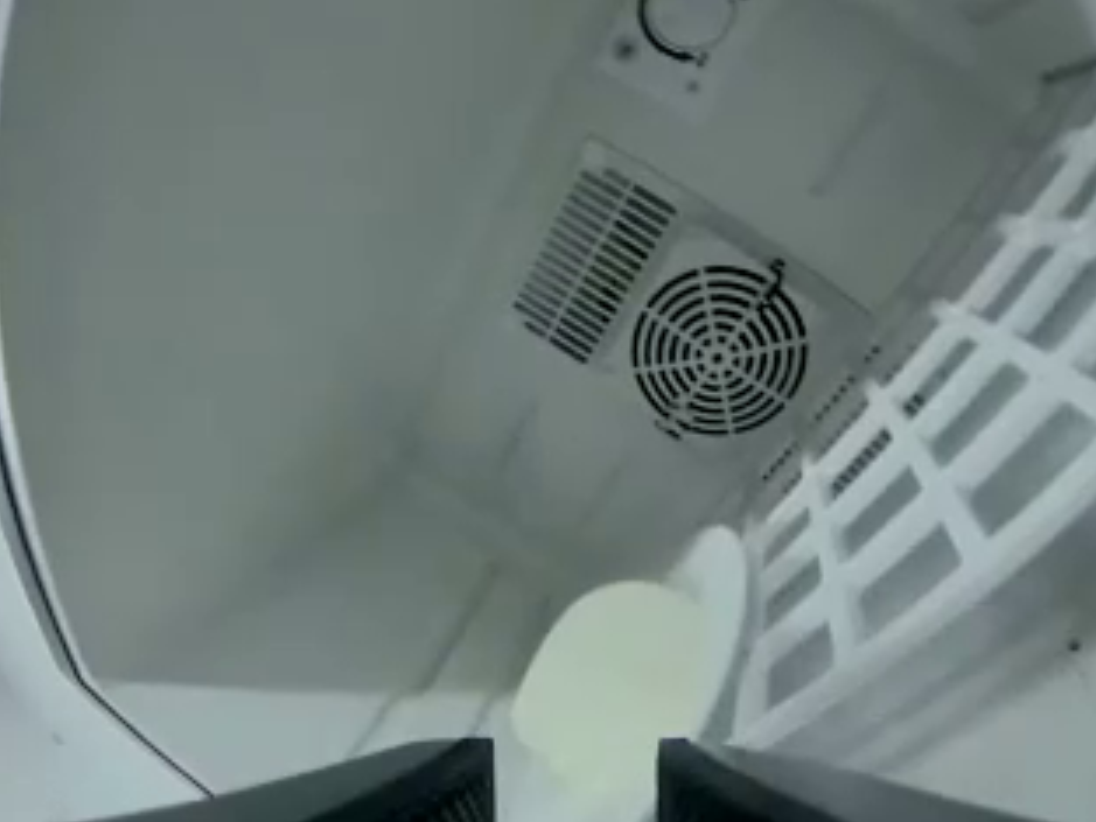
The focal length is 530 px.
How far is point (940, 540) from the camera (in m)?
0.10
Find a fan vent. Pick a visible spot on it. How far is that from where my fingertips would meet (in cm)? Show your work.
Where the fingertips would meet: at (525, 731), depth ≈ 10.7 cm
Fan vent: at (716, 334), depth ≈ 21.8 cm
Ahead = object depth − fingertip depth = 21.8 − 10.7 = 11.1 cm
Right of the fingertips ≈ 7.5 cm
Down from the fingertips ≈ -11.8 cm
Total distance = √(ahead² + right² + down²) = √(11.1² + 7.5² + (-11.8)²) = 17.9 cm
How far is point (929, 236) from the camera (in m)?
0.18
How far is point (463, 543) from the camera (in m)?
0.31
